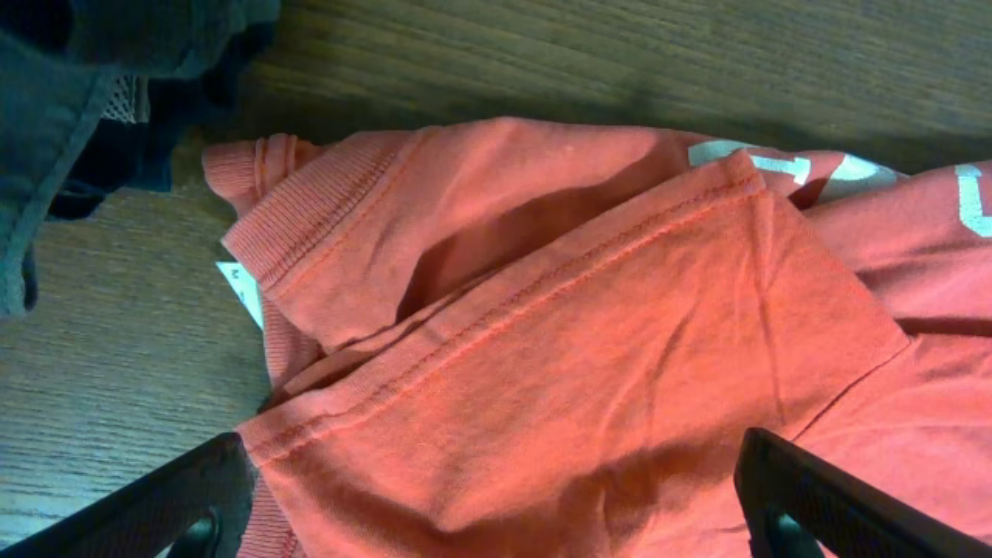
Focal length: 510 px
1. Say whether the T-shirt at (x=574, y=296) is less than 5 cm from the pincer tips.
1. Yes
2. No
2
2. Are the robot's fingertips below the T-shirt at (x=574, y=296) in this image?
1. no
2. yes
2
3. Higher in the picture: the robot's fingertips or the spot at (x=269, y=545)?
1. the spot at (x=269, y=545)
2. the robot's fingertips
2
